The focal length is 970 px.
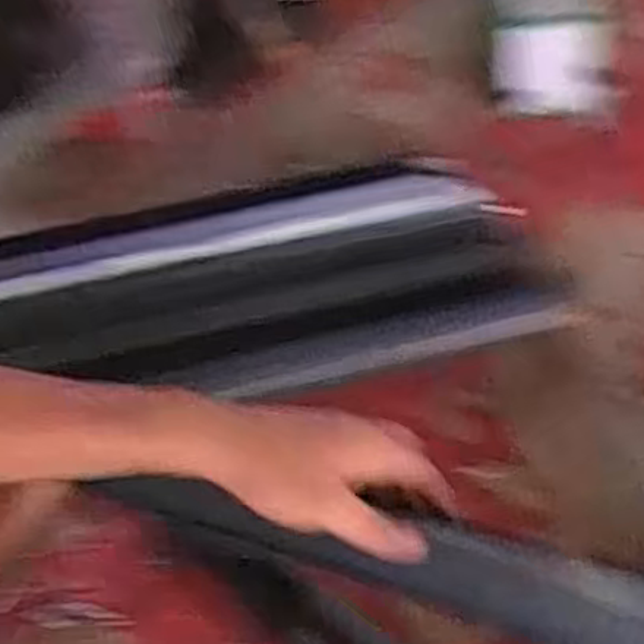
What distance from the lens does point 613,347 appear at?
88.5cm

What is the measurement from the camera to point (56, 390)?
49.9 cm

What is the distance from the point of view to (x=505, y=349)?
34.81 inches

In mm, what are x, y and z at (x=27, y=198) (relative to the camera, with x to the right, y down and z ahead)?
(-524, -212, 1840)

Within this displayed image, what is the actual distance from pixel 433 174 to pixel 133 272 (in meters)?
0.299

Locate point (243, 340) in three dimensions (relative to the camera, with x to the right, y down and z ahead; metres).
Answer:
(-0.069, 0.019, 0.875)

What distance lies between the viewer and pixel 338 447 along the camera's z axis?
51.4 centimetres

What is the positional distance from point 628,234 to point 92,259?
507mm

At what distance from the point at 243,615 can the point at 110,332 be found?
283 millimetres

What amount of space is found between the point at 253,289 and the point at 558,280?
28.4 cm

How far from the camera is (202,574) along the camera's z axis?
759mm

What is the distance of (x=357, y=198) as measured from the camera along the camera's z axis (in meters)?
0.925

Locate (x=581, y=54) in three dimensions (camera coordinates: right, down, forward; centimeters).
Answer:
(26.6, -26.8, 101.2)

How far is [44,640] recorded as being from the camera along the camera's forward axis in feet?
2.410

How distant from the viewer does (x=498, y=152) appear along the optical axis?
110.8cm

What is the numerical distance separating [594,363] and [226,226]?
0.362 metres

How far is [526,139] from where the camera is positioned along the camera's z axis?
1089mm
